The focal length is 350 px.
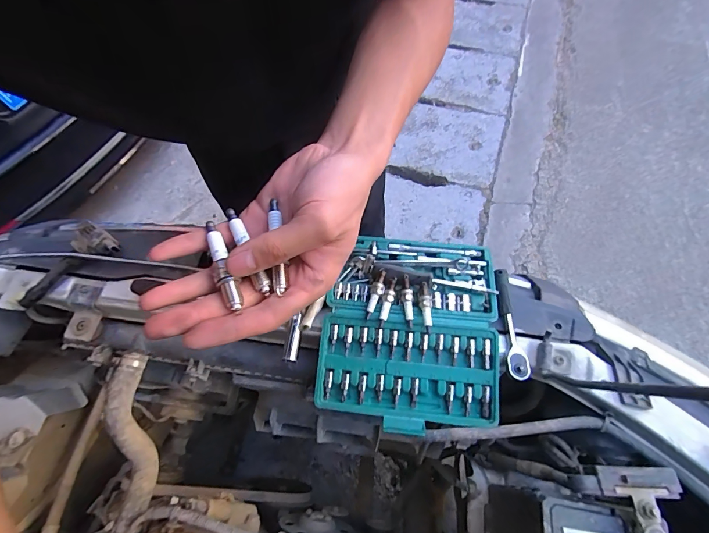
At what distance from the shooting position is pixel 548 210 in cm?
171.6

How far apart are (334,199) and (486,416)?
37.1 centimetres

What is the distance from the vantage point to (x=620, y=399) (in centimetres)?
43.7

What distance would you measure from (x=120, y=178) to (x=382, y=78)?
7.970 ft

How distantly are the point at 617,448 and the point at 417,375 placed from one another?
10.54 inches

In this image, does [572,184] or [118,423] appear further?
[572,184]

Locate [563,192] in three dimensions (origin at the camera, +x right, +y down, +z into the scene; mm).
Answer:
(1024, -363, 1735)

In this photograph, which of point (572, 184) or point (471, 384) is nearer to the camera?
point (471, 384)

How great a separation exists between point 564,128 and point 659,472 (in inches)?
77.65

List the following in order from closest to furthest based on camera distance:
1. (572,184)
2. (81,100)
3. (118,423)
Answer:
(81,100)
(118,423)
(572,184)

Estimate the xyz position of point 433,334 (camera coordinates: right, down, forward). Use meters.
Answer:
(0.106, 0.092, 0.476)

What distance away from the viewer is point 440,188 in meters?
1.776

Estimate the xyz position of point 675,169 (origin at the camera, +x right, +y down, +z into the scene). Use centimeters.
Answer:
(162.4, -49.3, 179.3)

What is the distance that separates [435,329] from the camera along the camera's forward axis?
473mm

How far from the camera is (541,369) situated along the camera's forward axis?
46.4 cm

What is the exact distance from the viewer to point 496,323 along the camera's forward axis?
483 mm

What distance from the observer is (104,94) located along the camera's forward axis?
272mm

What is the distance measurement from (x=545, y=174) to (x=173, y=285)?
197.1 cm

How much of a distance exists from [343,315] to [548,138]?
1901mm

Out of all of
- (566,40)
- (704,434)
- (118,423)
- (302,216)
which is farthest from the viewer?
(566,40)

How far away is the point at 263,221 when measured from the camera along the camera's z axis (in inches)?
10.46

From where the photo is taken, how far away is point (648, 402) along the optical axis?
430mm

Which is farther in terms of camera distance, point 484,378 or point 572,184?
point 572,184
